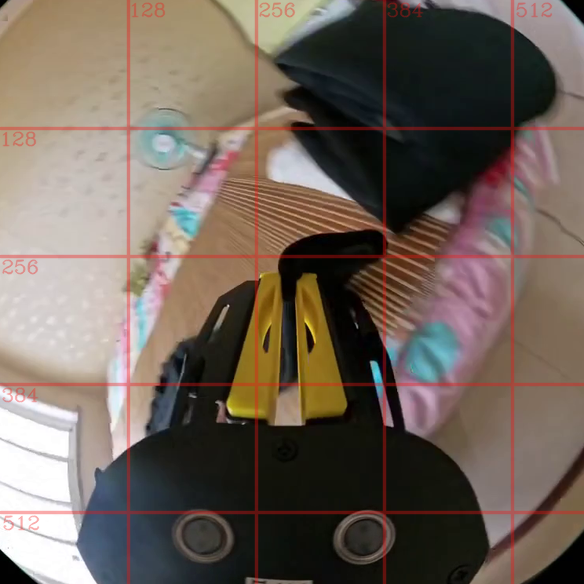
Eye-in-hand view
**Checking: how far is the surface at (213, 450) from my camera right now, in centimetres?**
4.4 cm.

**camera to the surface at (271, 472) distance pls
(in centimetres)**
4.1 cm.

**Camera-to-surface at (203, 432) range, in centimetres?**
4.8 cm.

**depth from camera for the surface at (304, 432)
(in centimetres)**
5.0 cm.

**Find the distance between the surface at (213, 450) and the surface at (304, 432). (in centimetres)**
2.3 cm.

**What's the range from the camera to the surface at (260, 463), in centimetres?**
4.3 cm.

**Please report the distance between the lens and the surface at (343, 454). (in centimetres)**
4.5 cm.

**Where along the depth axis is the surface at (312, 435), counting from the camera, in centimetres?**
4.9 cm.

